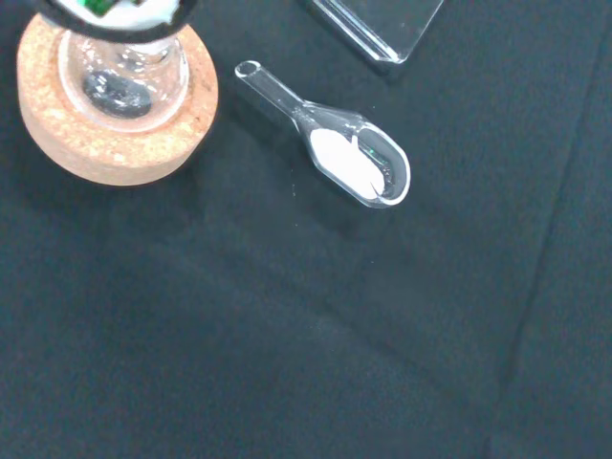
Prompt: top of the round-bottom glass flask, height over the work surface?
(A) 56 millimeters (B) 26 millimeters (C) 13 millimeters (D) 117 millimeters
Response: A

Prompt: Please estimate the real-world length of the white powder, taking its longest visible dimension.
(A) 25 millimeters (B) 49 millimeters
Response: B

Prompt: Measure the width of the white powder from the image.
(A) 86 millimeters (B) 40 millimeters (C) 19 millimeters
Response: C

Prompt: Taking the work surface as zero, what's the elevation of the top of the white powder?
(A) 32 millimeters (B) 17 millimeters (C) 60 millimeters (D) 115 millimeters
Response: B

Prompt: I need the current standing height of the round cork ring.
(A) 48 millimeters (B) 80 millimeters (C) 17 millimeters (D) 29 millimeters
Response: D

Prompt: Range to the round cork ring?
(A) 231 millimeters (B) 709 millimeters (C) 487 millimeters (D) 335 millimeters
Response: A

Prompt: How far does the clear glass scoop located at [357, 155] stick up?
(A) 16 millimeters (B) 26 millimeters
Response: B

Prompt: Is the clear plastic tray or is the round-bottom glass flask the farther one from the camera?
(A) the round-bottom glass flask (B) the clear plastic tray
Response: B

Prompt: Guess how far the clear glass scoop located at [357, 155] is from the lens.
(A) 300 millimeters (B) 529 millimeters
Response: A

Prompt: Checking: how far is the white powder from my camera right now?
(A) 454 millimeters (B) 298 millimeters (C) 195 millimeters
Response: B

